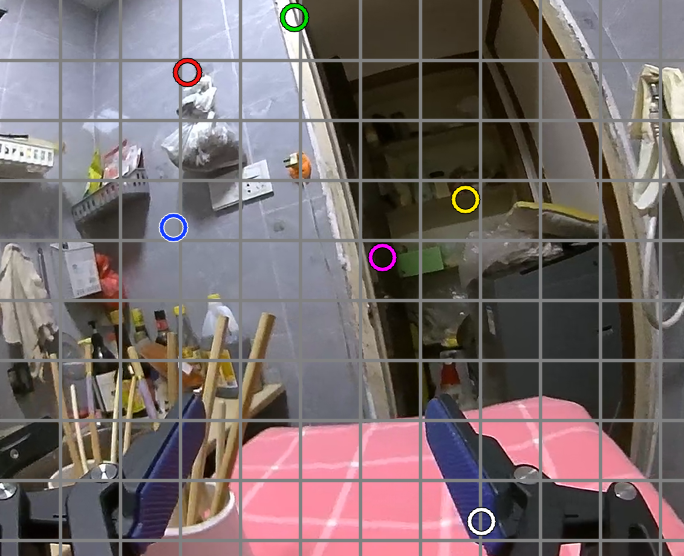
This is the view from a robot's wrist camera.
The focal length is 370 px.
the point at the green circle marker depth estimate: 33.4in
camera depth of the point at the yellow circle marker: 79.7in
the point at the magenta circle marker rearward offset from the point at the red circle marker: 26.3in
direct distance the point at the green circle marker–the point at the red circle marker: 14.1in
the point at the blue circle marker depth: 37.3in
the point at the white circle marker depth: 2.8in
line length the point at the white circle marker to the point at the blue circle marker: 40.4in
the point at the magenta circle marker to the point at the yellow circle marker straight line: 30.9in
